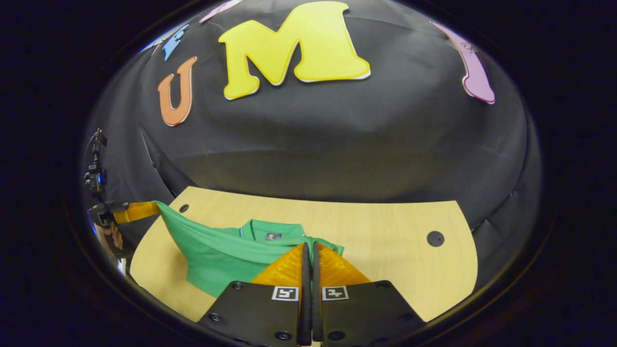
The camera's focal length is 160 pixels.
Let me know the depth of pixel (383,164).
[A] 1575 mm [B] 721 mm [C] 330 mm [D] 3441 mm

C

The collar seen at (272,229) is how far from the camera?
[A] 250 mm [B] 370 mm [C] 549 mm [D] 168 mm

B

Farther one, pixel (413,80) or the wooden table seen at (385,236)?
[A] the wooden table seen at (385,236) [B] pixel (413,80)

A

Estimate how far pixel (331,236) lies from pixel (383,164) in the physical scene.
[A] 228 mm [B] 397 mm

A

